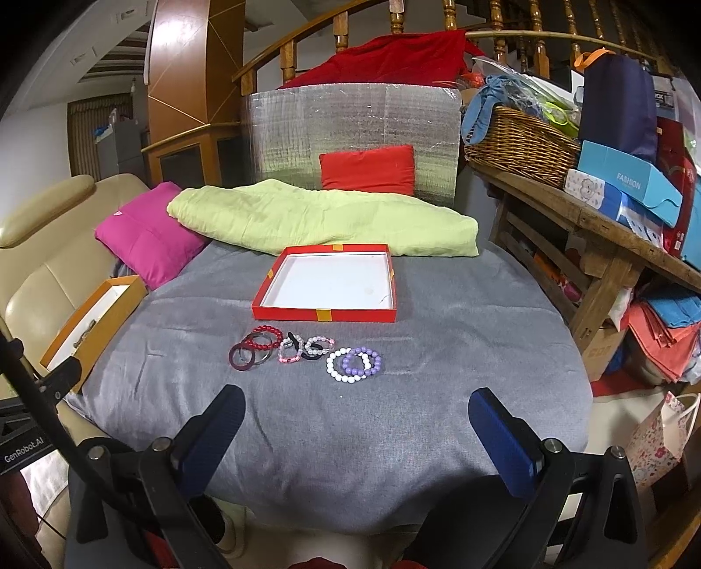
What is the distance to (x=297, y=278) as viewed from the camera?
605 millimetres

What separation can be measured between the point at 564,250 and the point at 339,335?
0.88m

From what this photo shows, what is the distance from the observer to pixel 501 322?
0.48 metres

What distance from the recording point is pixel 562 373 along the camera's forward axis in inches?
14.68

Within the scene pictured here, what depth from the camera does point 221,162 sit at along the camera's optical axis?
99.1 centimetres

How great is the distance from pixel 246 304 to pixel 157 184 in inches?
42.44

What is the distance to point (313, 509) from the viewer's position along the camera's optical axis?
259 mm

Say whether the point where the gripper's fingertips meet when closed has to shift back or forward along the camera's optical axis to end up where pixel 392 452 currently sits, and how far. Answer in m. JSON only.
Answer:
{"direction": "forward", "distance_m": 0.172}

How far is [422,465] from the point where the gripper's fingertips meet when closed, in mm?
239

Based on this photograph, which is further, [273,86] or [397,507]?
[273,86]

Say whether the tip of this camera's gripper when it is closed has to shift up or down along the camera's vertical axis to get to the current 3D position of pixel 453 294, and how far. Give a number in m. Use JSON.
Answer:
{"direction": "up", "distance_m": 0.066}

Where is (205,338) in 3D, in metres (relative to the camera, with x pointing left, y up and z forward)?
(0.283, -0.056, 0.450)

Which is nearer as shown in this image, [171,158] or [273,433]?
[273,433]

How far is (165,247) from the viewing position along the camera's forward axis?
63.3 centimetres

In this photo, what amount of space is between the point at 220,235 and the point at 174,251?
0.16 metres

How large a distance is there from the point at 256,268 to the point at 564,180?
93.0 centimetres

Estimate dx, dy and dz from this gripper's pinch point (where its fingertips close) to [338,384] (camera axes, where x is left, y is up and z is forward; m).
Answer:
(0.025, -0.073, 0.250)

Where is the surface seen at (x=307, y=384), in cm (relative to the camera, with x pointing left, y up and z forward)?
(7.0, -11.0, 37.9)

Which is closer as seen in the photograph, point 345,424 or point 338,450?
point 338,450

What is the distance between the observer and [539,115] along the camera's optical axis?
18.73 inches

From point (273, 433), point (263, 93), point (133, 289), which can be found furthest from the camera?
point (263, 93)

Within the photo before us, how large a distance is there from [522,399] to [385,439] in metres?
0.22

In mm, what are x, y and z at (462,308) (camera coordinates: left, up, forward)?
(-217, 0, 520)

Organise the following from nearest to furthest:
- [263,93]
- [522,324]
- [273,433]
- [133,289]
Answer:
[273,433], [522,324], [133,289], [263,93]

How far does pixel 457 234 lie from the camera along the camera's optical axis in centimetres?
65.3

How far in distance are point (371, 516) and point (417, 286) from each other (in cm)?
45.7

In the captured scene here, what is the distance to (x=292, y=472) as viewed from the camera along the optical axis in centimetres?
28.2
